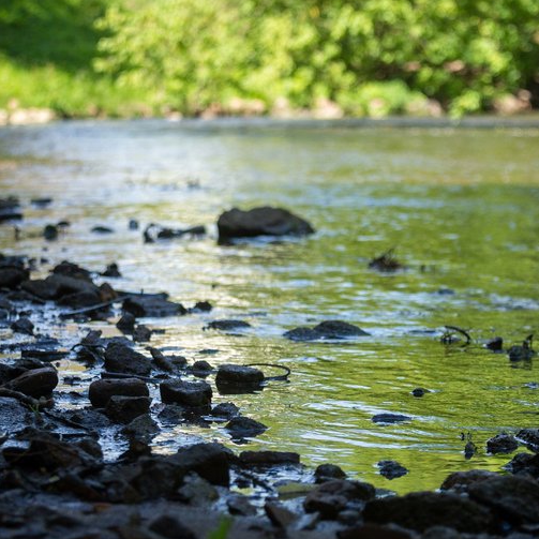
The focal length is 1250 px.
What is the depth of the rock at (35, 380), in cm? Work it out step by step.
Opposite edges: (5, 386), (58, 376)
Real size: about 23.5 cm
Apparent size = sqrt((58 - 5)^2 + (386 - 376)^2) = 54 px
Distance = focal length * real size / apparent size = 1250 * 23.5 / 54 = 544.0 cm
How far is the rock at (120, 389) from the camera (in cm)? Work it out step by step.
Opposite edges: (88, 398), (147, 384)
Real size: about 26.1 cm
Apparent size = sqrt((147 - 88)^2 + (398 - 384)^2) = 61 px
Distance = focal length * real size / apparent size = 1250 * 26.1 / 61 = 534.8 cm
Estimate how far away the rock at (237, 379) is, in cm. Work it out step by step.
Opposite edges: (214, 379), (265, 379)
Real size: about 24.7 cm
Apparent size = 265 - 214 = 51 px
Distance = focal length * real size / apparent size = 1250 * 24.7 / 51 = 605.4 cm
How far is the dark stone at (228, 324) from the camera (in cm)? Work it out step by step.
Opposite edges: (206, 325), (251, 325)
Real size: about 27.0 cm
Apparent size = 251 - 206 = 45 px
Distance = focal length * real size / apparent size = 1250 * 27.0 / 45 = 750.0 cm
